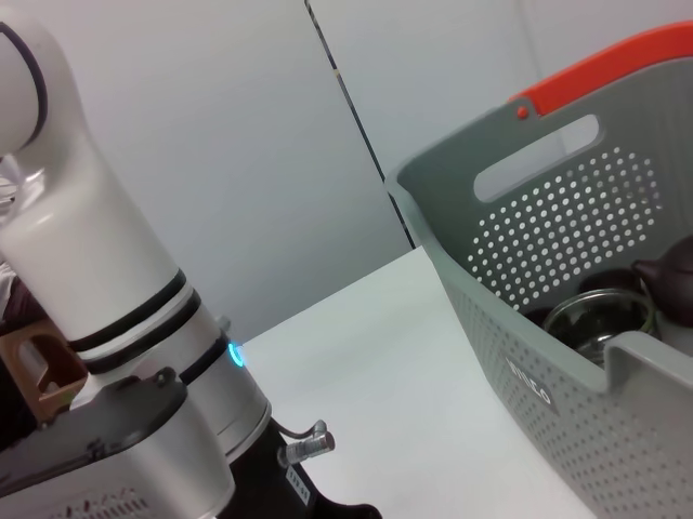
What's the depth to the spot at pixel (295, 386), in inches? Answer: 25.7 in
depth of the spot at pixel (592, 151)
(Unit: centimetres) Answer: 53.2 cm
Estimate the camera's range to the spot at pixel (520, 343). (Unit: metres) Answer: 0.338 m
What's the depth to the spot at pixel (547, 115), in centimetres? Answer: 50.8 cm
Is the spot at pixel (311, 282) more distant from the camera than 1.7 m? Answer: No
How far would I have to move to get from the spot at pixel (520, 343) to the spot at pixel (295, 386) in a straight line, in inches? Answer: 14.0 in
